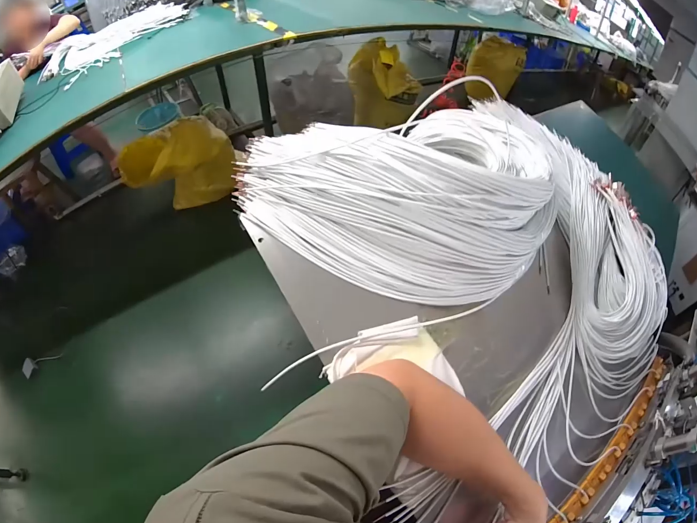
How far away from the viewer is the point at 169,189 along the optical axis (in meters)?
1.463

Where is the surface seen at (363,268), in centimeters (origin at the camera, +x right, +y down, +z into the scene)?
(1.9, 0.9, 42.5)

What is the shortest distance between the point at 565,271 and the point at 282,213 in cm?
54.0

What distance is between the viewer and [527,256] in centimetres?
44.3

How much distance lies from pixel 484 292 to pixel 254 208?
0.350 m

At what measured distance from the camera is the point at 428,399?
0.913ft

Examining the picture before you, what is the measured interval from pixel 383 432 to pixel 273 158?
1.303 ft

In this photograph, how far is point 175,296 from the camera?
1.215m

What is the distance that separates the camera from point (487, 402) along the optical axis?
0.381 meters

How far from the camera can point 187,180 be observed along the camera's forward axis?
1.339m

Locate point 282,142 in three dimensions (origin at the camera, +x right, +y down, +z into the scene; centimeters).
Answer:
(-9.9, -18.8, 48.8)

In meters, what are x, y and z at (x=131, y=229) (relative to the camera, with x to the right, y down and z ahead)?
(-1.116, -0.182, 1.443)

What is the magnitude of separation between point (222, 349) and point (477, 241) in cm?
98.0

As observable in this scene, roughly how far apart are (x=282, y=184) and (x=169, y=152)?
77.4 cm

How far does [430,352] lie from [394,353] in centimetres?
4.7

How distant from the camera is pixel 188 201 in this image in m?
1.389

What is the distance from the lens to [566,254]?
1.888 feet

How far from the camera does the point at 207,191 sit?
1350mm
